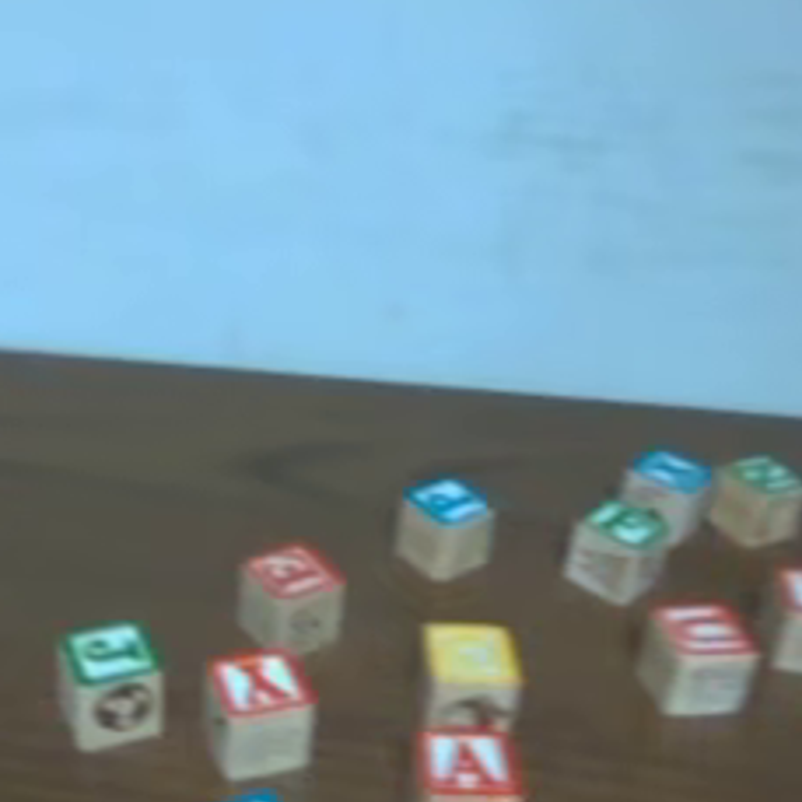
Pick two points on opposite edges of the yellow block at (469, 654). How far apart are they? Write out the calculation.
True size ≈ 3.2 cm
Edge pixels: (429, 654), (516, 654)
Apparent size = 516 − 429 = 87 px
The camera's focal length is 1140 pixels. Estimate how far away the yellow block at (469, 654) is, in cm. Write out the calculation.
Depth = focal length × true size ÷ apparent size = 1140 × 3.2 ÷ 87 = 41.9 cm
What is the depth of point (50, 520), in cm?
51.5
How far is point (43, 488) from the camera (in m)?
0.54
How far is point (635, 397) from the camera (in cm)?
64.9
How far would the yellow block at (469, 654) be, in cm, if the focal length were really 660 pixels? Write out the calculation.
Depth = focal length × true size ÷ apparent size = 660 × 3.2 ÷ 87 = 24.3 cm
